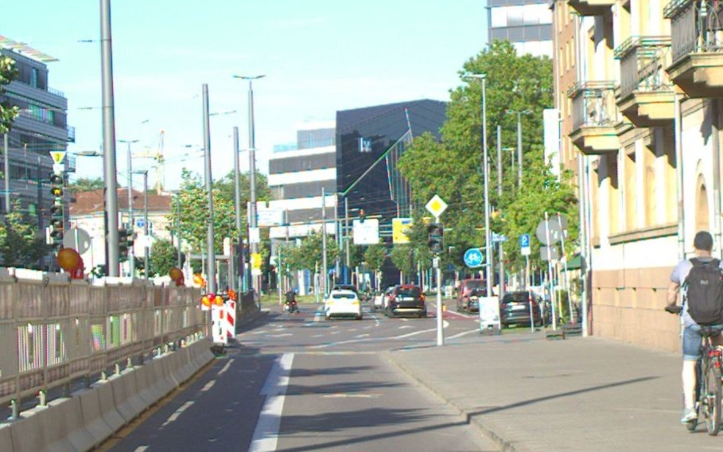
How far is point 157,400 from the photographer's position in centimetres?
3130

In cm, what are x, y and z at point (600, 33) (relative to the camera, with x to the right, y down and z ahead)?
(585, -467, 6681)

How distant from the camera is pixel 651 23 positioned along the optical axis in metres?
58.6

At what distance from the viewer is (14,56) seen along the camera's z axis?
37106 millimetres

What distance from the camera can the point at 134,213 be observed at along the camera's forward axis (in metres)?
63.8

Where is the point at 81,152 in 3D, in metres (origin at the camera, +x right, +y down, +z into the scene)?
(-6.31, -1.64, 61.52)

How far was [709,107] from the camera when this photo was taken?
48552mm

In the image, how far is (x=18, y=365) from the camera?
19020 millimetres

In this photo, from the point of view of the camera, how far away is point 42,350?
20554 mm

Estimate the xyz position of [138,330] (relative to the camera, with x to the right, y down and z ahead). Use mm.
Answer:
(-2513, 1171, 30720)

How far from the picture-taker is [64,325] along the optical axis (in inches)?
882

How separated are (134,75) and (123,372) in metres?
35.5

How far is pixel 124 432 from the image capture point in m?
25.7

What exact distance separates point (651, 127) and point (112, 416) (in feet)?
110
